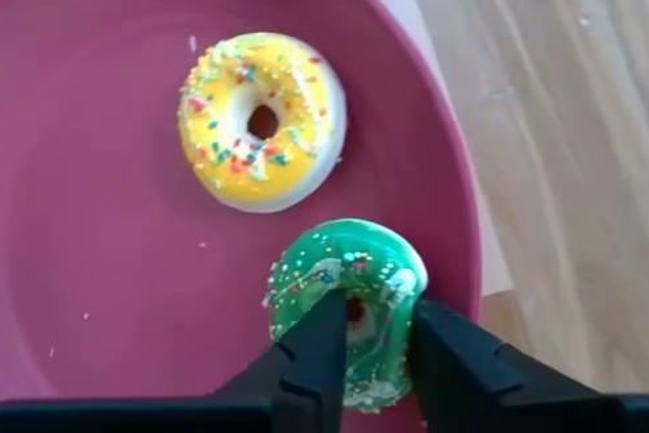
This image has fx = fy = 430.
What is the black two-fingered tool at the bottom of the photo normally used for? Gripping and picking things up
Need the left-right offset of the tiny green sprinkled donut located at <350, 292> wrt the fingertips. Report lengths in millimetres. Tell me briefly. 7 mm left.
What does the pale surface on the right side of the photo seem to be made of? It seems to be made of wood.
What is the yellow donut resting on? The yellow donut is resting on a round pink dish.
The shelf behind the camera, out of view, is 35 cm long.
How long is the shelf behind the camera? 35 cm
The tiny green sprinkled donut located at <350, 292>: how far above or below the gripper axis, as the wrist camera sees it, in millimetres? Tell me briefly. Nudge it 8 mm up.
